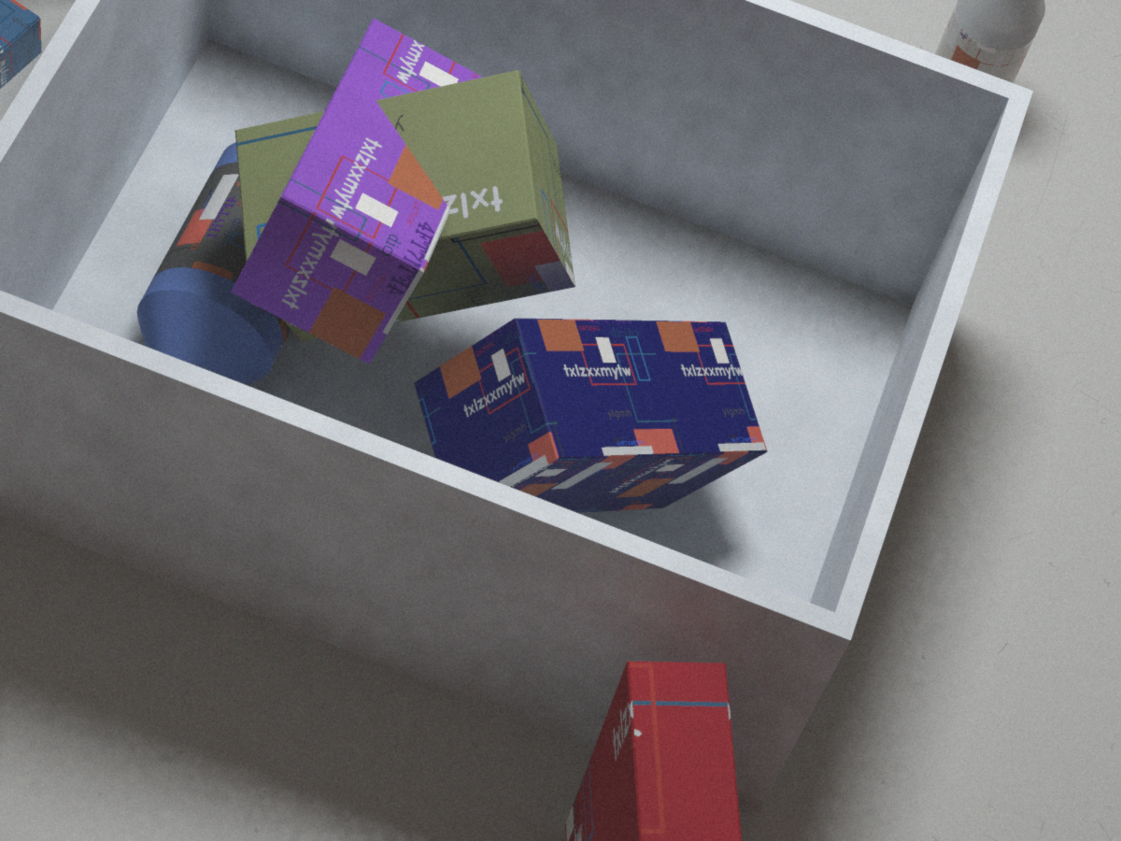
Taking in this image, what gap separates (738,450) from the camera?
1.171 meters

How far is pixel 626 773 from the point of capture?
1.001 meters

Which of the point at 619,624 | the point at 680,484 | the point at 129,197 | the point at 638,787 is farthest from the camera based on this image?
the point at 129,197

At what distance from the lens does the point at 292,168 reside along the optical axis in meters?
1.130

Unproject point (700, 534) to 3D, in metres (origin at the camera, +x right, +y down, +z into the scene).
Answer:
(0.065, 0.054, 1.228)

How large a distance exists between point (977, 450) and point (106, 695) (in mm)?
436

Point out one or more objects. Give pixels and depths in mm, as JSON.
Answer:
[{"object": "box", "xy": [595, 410], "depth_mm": 1119}]

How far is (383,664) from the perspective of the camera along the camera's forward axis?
117.2 centimetres

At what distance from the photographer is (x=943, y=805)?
1.177 metres

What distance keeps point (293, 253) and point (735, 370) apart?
223 millimetres

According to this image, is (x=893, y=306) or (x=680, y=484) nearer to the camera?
(x=680, y=484)

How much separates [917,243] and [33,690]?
1.544 ft

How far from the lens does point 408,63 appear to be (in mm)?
1159

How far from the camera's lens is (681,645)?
1066 millimetres

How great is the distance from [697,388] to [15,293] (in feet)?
1.006

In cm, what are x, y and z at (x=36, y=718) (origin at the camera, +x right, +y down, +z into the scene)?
(-22.6, 12.9, 113.5)

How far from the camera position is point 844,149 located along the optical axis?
123.9 cm

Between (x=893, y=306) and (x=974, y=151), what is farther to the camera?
(x=893, y=306)
